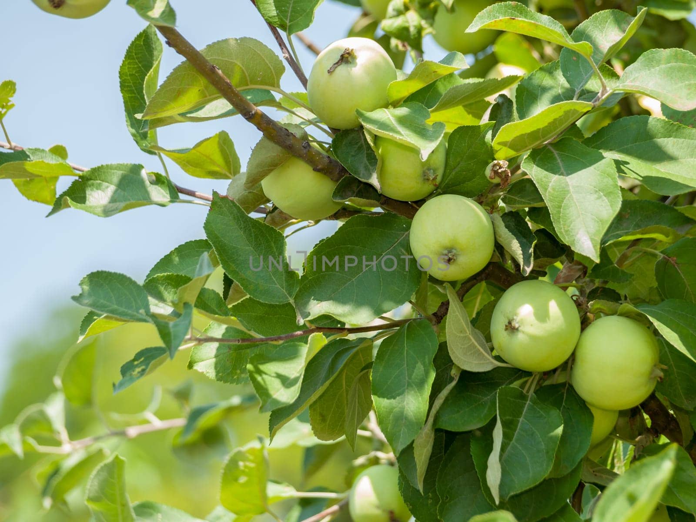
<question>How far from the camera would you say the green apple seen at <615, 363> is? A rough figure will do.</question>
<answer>Approx. 62 cm.</answer>
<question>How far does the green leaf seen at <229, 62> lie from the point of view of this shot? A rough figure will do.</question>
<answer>Approx. 67 cm.</answer>
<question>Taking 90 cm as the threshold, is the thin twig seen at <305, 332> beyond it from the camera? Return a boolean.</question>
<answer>False</answer>
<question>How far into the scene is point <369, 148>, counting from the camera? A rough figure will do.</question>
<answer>Approx. 66 cm.</answer>
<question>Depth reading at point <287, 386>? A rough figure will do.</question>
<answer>Approx. 61 cm.</answer>
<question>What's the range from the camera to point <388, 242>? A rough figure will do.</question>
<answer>Approx. 67 cm.</answer>
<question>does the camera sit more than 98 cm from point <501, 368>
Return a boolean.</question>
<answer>False</answer>
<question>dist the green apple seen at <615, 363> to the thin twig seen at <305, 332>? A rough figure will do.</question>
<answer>Approx. 20 cm.</answer>
